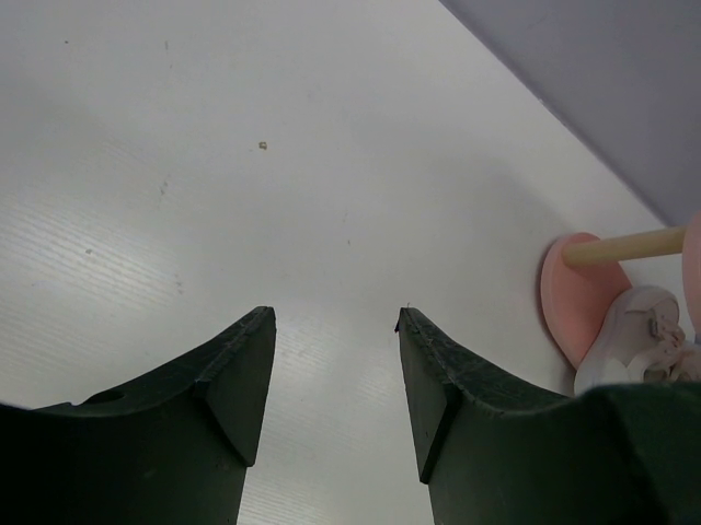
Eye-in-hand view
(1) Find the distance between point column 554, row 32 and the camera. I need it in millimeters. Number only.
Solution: 548
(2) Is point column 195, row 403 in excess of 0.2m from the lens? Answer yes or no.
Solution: no
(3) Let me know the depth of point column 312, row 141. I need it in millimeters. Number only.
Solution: 432
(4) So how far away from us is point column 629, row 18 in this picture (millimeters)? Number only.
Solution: 503
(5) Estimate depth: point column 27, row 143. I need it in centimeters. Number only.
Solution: 31
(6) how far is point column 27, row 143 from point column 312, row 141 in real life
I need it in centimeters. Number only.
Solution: 23
